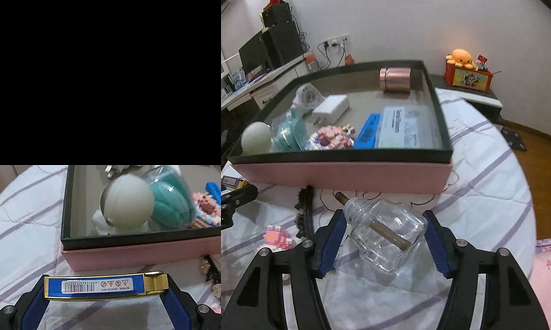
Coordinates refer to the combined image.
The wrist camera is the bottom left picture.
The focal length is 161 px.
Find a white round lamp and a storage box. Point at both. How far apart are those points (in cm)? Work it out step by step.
White round lamp: at (126, 203), depth ≈ 11.1 cm
Storage box: at (160, 252), depth ≈ 12.8 cm
Difference across the image ≈ 4.9 cm
Depth difference = 12.8 − 11.1 = 1.7 cm
Total distance = √(difference across the image² + depth difference²) = √(4.9² + 1.7²) = 5.2 cm
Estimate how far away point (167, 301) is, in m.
0.093
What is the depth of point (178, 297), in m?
0.080
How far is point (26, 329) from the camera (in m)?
0.064
